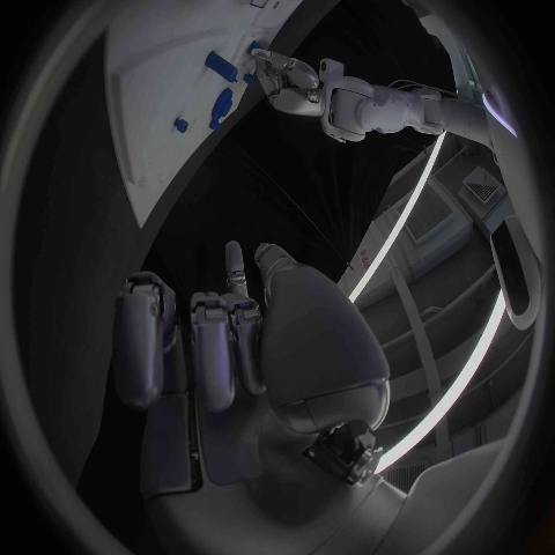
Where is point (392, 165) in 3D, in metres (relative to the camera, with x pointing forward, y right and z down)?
(0.961, 1.015, -0.754)

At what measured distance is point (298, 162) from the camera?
0.73m

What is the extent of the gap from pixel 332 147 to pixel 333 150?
1.9cm

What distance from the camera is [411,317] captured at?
155.2 cm

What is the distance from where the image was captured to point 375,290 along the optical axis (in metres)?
2.15

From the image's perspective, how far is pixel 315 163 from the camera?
755 millimetres

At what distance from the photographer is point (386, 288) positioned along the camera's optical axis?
205.7cm

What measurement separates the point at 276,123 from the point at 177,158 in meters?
0.62

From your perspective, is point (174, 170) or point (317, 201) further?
point (317, 201)

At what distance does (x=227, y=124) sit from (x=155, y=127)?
1.204 feet

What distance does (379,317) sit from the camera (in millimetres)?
2135

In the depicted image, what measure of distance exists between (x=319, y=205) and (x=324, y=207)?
0.137 ft

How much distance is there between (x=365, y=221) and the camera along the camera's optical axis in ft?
3.72

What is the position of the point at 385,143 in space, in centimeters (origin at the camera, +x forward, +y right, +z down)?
(81.7, 84.0, -79.3)

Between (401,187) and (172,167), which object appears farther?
(401,187)

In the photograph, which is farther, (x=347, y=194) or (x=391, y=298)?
(x=391, y=298)

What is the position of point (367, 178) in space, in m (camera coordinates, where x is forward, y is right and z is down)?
(0.928, 0.686, -0.572)

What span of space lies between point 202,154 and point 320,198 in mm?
724

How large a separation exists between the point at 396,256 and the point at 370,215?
144.0cm

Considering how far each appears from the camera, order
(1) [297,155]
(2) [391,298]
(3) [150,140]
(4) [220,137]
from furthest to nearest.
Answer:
(2) [391,298], (1) [297,155], (4) [220,137], (3) [150,140]

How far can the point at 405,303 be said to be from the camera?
168.2 cm

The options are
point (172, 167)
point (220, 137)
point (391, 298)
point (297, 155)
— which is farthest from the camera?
point (391, 298)

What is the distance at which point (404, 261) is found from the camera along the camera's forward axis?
188.4 cm
